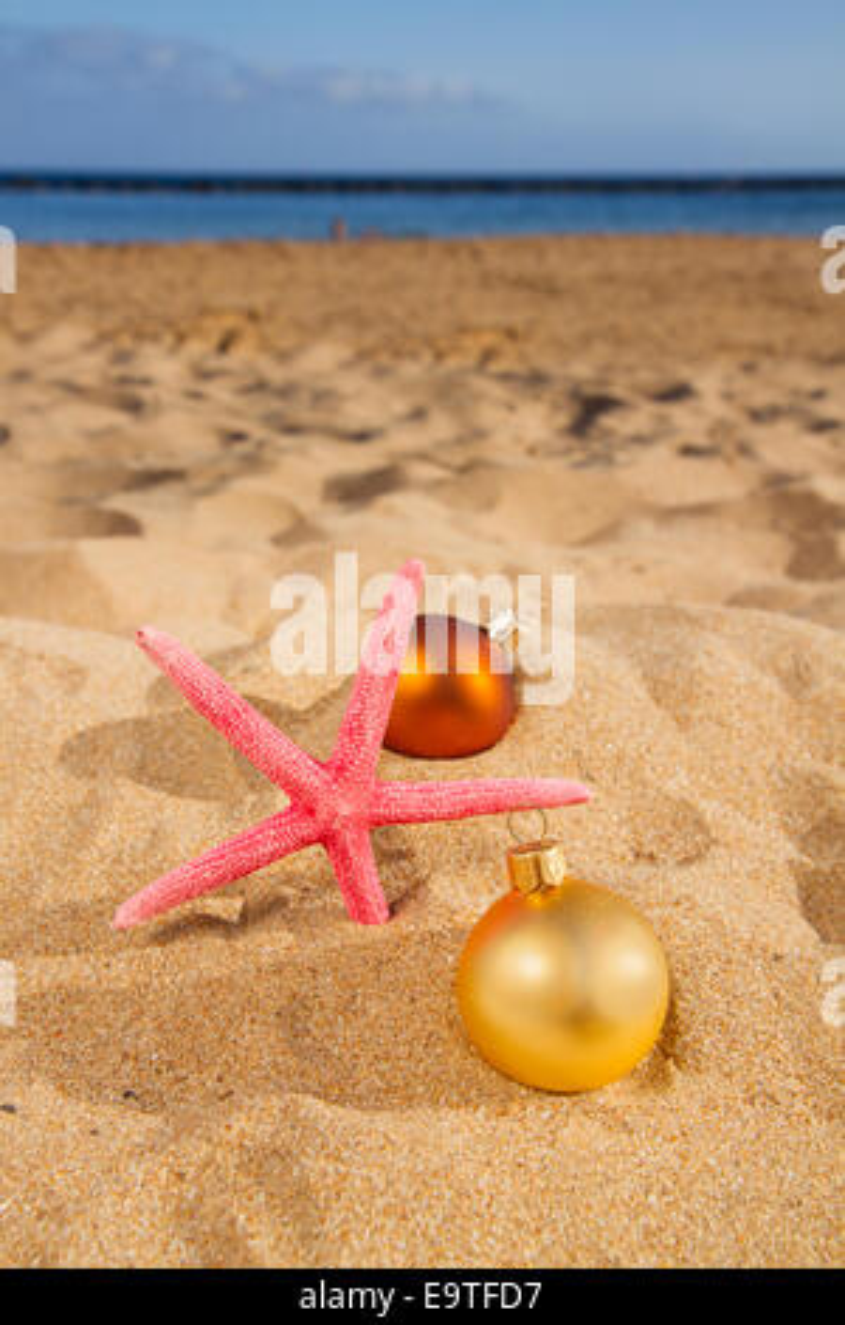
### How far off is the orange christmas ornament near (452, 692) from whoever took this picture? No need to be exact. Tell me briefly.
I'd say 52 cm.

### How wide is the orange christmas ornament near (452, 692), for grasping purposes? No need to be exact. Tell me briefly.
Something like 5 cm.

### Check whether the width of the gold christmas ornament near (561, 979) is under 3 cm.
No

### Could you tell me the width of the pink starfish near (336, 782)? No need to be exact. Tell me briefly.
About 15 cm, judging by the image.

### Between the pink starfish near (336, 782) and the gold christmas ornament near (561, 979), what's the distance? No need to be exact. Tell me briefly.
Close to 10 cm.

